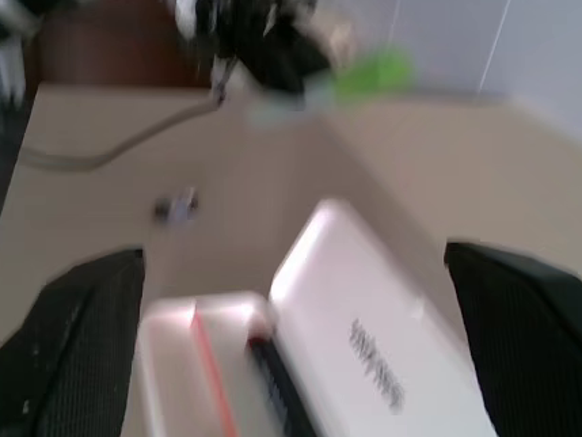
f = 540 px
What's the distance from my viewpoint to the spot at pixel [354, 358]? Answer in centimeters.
29.6

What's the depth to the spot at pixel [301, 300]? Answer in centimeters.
34.8

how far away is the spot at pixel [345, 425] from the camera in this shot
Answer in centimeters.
29.0

